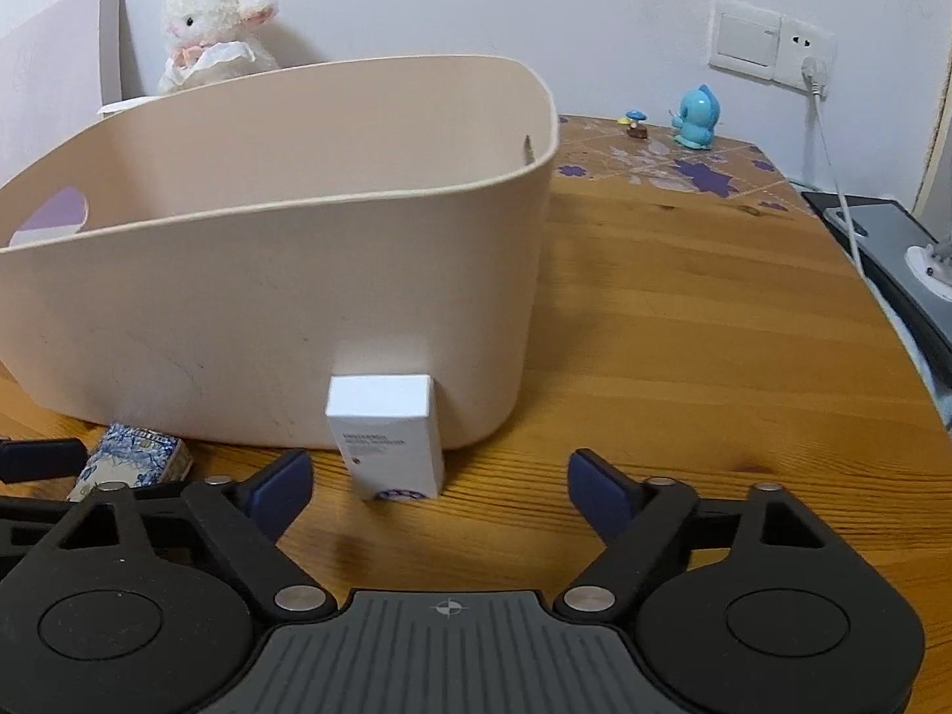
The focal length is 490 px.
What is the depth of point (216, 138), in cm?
29.0
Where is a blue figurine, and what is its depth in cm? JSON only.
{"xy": [700, 109], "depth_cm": 43.1}
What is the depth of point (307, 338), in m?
0.140
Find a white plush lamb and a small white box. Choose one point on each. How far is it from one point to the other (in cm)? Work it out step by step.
White plush lamb: at (212, 17), depth ≈ 41.4 cm
Small white box: at (383, 419), depth ≈ 14.3 cm
Gap across the image ≈ 46.1 cm
Depth gap = 41.4 - 14.3 = 27.1 cm
Straight-line distance = √(gap across the image² + depth gap²) = √(46.1² + 27.1²) = 53.5 cm
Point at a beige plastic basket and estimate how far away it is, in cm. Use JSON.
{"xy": [285, 230], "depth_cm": 11.2}
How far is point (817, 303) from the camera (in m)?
0.266
